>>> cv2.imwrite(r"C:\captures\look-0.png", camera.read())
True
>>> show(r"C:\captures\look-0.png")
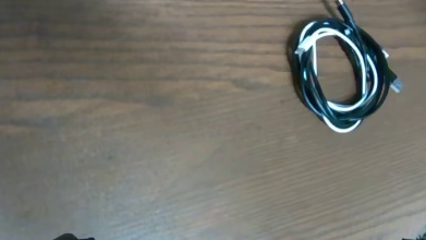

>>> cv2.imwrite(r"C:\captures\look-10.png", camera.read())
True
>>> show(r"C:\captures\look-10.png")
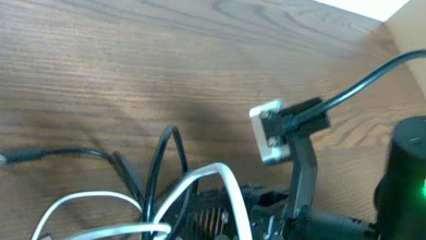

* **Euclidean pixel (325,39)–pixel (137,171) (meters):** 0.495
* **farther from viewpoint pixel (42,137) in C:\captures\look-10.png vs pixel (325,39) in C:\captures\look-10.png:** pixel (325,39) in C:\captures\look-10.png
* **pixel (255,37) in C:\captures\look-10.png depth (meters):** 0.584
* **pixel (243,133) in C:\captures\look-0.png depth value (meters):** 0.323
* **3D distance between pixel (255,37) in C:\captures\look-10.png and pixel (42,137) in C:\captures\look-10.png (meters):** 0.364
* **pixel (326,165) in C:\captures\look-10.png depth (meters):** 0.515
